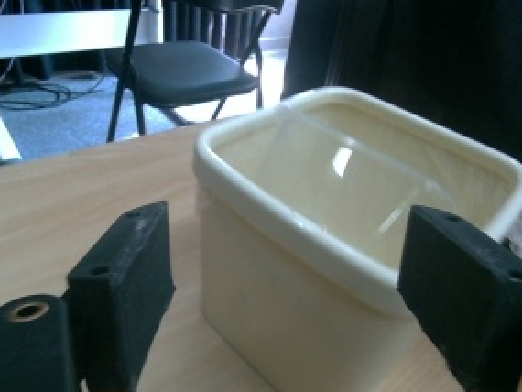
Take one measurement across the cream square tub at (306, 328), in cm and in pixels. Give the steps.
Real size ≈ 20.6 cm
Edges: (224, 336), (411, 116)
Apparent size = √((411 − 224)² + (336 − 116)²) = 289 px
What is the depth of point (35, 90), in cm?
186.0
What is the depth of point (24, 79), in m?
1.871
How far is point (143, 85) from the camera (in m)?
1.041
